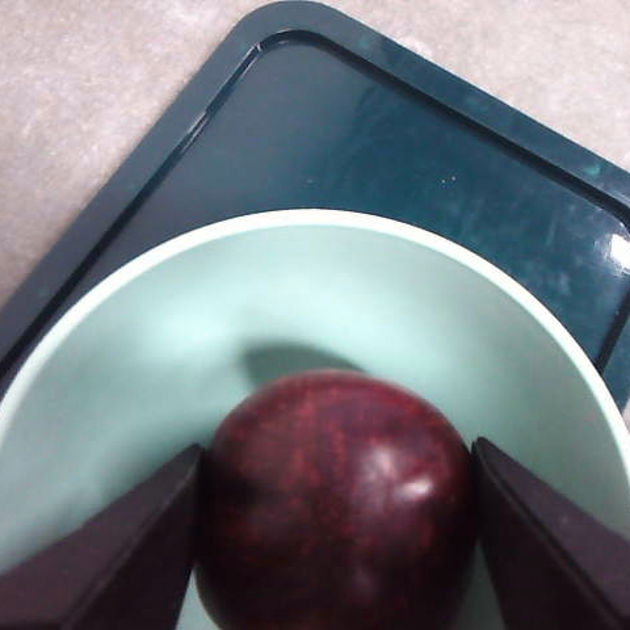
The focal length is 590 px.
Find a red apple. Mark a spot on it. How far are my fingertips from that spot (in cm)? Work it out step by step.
Where the fingertips would meet: pixel (345, 459), depth ≈ 12.3 cm
Red apple: pixel (340, 524), depth ≈ 9.5 cm
Forward = object depth - fingertip depth = 9.5 - 12.3 = -2.8 cm
Right of the fingertips ≈ -0.1 cm
Down from the fingertips ≈ 0.4 cm
Straight-line distance = sqrt(forward^2 + right^2 + down^2) = sqrt((-2.8)^2 + (-0.1)^2 + 0.4^2) = 2.8 cm
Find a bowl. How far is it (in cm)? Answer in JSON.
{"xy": [247, 301], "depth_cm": 14.4}
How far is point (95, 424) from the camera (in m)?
0.13
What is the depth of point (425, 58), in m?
0.20
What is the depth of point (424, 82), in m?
0.20
